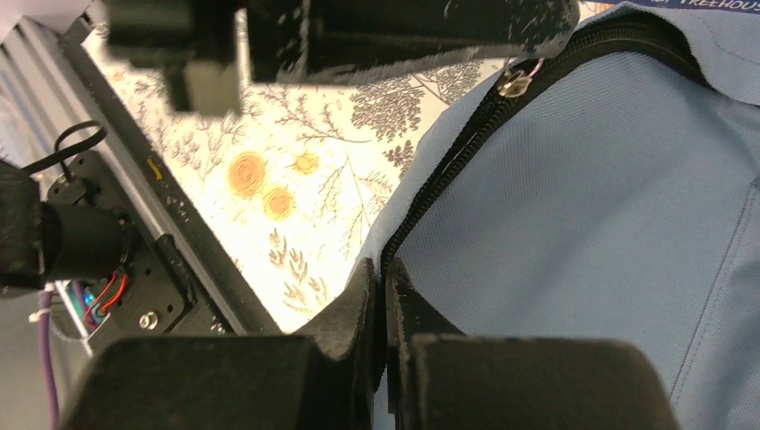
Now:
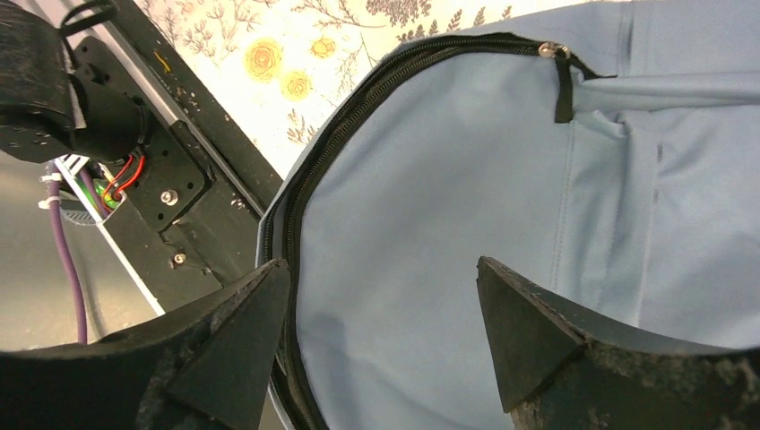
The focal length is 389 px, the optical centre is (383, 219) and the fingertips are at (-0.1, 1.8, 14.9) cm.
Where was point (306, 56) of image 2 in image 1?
[289, 172]
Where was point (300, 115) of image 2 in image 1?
[282, 235]
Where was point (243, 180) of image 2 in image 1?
[228, 296]
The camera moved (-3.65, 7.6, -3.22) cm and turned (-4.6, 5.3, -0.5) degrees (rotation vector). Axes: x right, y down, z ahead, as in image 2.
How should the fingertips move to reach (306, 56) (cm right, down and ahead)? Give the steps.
Match in image 1: (289, 172)
Lens distortion: small
Corrected for the turn = (289, 172) rotated by (4.6, -5.3, 0.5) degrees = (249, 137)
Parallax in y = 137 - 56 = 81 px
Pixels from centre = 137 - 219 = -82 px
Depth = (focal length · move down - pixels from centre · move ahead) / parallax = (389 · 7.6 - (-82) · (-3.22)) / 81 = (2956.4 - 264.04) / 81 = 2692.36 / 81 = 33.2 cm
Right of the camera = (x - centre x) · depth / focal length = (306 - 383) · 33.2 / 389 = -6.6 cm
Down from the camera = (y - centre y) · depth / focal length = (56 - 219) · 33.2 / 389 = -13.9 cm
Offset = (right, down, depth) - fingertips = (-6.6, -13.9, 33.2) - (-0.1, 1.8, 14.9) = (-6.5, -15.7, 18.3) cm
Would the fingertips close on that exact spot? no
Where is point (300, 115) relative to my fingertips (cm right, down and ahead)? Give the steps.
Match in image 1: (282, 235)
Lens distortion: small
Corrected for the turn = (282, 235) rotated by (4.6, -5.3, 0.5) degrees = (243, 203)
Parallax in y = 203 - 115 = 88 px
Pixels from centre = 203 - 219 = -16 px
Depth = (focal length · move down - pixels from centre · move ahead) / parallax = (389 · 7.6 - (-16) · (-3.22)) / 88 = (2956.4 - 51.52) / 88 = 2904.88 / 88 = 33.0 cm
Right of the camera = (x - centre x) · depth / focal length = (300 - 383) · 33.0 / 389 = -7.0 cm
Down from the camera = (y - centre y) · depth / focal length = (115 - 219) · 33.0 / 389 = -8.8 cm
Offset = (right, down, depth) - fingertips = (-7.0, -8.8, 33.0) - (-0.1, 1.8, 14.9) = (-6.9, -10.6, 18.1) cm
Would the fingertips close on that exact spot? no
